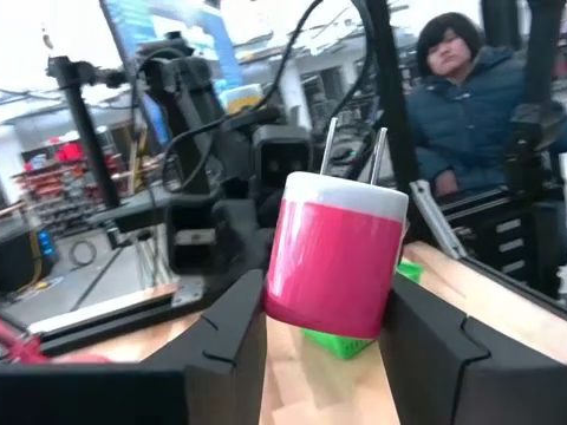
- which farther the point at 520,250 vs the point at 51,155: point at 51,155
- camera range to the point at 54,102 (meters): 4.55
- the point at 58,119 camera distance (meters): 4.64
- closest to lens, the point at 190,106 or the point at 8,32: point at 190,106
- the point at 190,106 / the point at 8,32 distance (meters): 5.09
